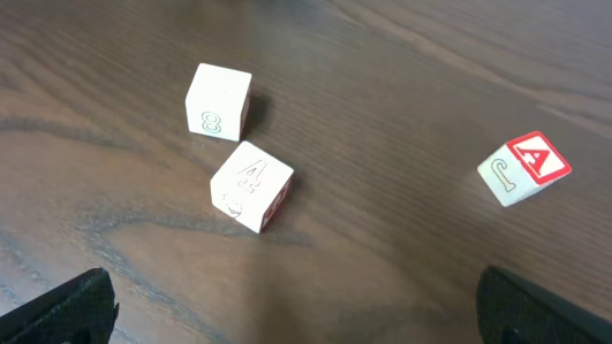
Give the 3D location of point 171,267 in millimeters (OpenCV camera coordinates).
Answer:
(-66, 46, 180)

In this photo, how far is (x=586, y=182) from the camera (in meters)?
0.254

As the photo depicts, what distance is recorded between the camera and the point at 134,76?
0.229m

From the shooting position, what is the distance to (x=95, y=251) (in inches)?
6.96

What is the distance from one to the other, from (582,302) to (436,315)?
0.286 feet

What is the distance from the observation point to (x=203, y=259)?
185 mm

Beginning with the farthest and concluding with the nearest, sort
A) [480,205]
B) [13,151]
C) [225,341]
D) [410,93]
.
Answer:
[410,93] > [480,205] > [13,151] > [225,341]

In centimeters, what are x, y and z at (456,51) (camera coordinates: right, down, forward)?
(11.8, -9.5, 29.5)

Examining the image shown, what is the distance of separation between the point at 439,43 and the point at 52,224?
0.949 ft

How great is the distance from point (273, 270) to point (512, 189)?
0.484 feet

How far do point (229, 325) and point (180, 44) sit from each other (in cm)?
18.3

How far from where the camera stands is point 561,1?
0.357 metres

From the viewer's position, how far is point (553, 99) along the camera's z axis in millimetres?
288

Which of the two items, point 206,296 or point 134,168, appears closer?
point 206,296

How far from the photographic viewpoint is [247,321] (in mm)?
175

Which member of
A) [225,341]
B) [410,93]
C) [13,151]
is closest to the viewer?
[225,341]

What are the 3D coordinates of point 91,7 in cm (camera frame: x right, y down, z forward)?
(-15.1, -11.6, 25.1)

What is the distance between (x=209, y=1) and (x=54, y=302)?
25.4cm

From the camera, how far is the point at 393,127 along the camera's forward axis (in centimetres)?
24.7

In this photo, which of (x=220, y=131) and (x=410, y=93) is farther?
(x=410, y=93)

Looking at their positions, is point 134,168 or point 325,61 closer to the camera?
point 134,168

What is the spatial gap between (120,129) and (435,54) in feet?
0.756

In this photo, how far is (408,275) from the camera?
201 mm
